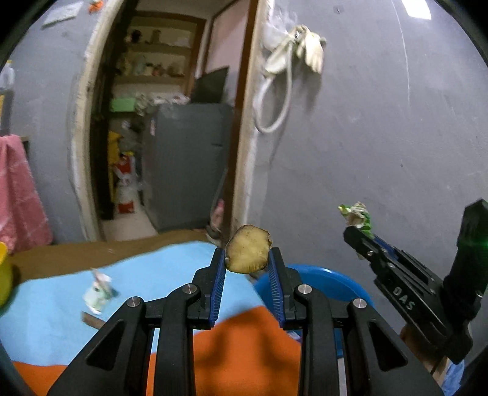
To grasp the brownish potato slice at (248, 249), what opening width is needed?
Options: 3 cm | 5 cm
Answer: 3 cm
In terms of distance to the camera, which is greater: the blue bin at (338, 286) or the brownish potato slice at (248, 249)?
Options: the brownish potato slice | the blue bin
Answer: the blue bin
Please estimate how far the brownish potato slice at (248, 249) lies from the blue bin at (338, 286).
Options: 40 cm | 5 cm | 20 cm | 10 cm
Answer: 40 cm
